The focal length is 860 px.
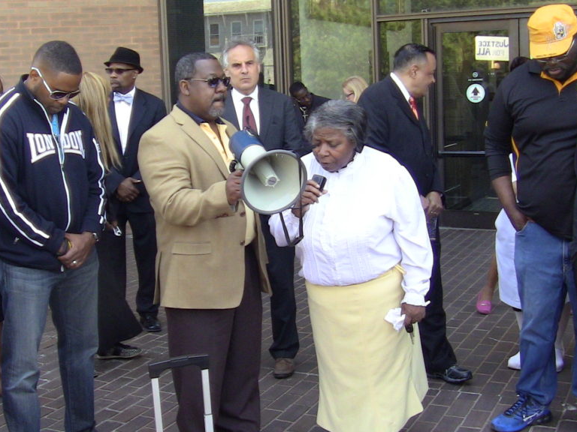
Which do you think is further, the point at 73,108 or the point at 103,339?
the point at 103,339

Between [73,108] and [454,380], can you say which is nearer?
[73,108]

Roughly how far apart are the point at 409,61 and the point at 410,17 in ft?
18.1

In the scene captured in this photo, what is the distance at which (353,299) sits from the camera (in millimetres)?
4087

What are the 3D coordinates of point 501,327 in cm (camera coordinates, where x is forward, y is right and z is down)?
(669, 166, 87)

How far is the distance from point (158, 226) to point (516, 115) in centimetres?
197

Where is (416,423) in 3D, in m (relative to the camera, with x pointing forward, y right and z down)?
(4.92, 0.73, 1.19)

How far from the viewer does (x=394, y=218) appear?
4.05m

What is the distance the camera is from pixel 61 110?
436 cm

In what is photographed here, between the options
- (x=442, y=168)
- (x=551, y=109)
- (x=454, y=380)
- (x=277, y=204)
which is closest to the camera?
(x=277, y=204)

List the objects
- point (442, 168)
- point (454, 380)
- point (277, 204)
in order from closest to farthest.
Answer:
point (277, 204), point (454, 380), point (442, 168)

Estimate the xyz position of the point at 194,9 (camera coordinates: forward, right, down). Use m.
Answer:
(11.02, -1.20, -2.67)

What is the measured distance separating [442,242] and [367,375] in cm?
606

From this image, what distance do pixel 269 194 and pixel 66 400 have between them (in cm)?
183

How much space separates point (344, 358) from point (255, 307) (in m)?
0.55

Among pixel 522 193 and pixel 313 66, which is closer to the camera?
pixel 522 193

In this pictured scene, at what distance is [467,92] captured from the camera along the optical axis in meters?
10.5

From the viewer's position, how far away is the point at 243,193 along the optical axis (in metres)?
3.62

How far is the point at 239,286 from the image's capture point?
13.7ft

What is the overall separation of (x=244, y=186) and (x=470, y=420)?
2.21 m

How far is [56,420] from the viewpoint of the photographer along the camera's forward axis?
523cm

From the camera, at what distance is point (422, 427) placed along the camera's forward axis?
191 inches

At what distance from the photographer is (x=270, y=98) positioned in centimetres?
577
